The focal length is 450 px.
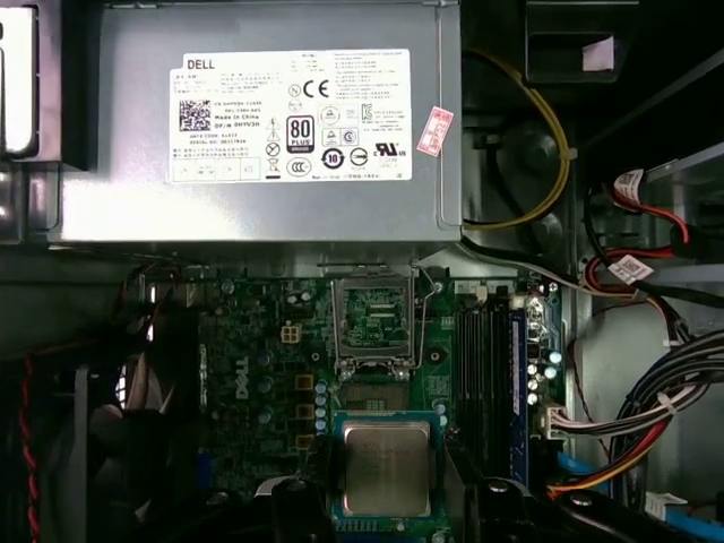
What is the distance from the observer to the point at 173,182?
14.3 cm

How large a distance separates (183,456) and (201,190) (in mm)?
150

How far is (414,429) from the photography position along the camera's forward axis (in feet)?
0.50

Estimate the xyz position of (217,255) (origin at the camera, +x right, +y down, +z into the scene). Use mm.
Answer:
(-67, -10, 207)

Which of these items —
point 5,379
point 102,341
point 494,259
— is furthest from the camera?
point 494,259

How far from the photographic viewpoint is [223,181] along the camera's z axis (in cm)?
14.3

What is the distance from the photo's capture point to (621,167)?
0.794 ft

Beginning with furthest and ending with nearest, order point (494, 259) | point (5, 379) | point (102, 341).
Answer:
point (494, 259), point (102, 341), point (5, 379)

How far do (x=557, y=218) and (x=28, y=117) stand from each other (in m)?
0.28

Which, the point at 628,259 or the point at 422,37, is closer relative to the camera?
the point at 422,37

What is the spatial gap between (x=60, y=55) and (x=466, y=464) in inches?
6.68

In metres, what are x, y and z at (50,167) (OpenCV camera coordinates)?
(-0.097, -0.034, 0.138)

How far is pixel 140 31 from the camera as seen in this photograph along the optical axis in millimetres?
143

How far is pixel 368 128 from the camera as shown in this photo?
0.14m

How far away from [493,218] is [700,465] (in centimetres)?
21.1

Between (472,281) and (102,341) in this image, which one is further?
(472,281)

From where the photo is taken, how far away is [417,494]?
15.1 cm

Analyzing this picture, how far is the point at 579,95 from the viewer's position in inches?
10.19

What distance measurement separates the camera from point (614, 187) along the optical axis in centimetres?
23.1

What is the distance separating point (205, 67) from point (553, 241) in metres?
0.23

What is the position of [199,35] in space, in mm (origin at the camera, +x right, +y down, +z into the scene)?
(-53, -78, 143)

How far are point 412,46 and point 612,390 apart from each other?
25.7cm

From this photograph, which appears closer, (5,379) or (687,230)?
(5,379)
